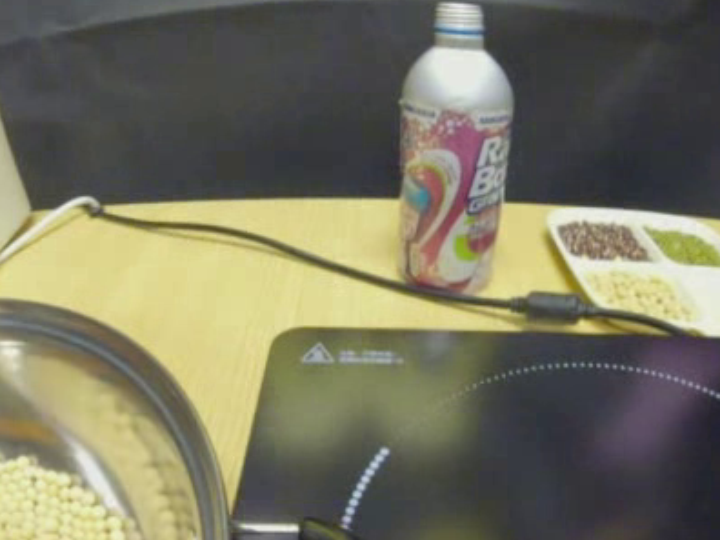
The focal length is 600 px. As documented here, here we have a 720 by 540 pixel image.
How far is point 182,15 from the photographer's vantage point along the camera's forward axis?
20.08 inches

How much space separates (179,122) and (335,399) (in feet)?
1.481

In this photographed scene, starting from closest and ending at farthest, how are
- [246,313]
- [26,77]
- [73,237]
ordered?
[246,313] < [73,237] < [26,77]

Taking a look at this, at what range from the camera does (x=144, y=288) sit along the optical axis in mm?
392

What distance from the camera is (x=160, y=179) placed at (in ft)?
1.985

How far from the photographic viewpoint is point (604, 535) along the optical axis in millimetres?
164

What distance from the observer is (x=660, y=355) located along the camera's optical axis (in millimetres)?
249

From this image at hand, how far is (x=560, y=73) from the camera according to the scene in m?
0.543

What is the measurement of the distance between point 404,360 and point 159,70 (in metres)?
0.457

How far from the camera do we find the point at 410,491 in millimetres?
185

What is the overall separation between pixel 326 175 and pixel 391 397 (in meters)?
0.420

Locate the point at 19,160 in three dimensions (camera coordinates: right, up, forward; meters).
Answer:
(-0.377, 0.155, 0.572)

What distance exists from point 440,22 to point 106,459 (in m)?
0.306

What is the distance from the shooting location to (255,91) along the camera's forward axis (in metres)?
0.558

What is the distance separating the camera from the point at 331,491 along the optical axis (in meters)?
0.185

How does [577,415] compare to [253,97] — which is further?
[253,97]

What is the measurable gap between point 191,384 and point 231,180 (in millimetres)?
362

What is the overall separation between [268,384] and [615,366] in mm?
155

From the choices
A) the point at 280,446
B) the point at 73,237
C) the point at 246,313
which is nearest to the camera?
the point at 280,446

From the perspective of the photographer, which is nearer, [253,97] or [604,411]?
[604,411]

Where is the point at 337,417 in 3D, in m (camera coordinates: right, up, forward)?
(-0.008, -0.064, 0.219)

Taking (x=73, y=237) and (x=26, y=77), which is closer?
(x=73, y=237)

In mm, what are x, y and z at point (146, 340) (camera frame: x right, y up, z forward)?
(-129, -47, 336)
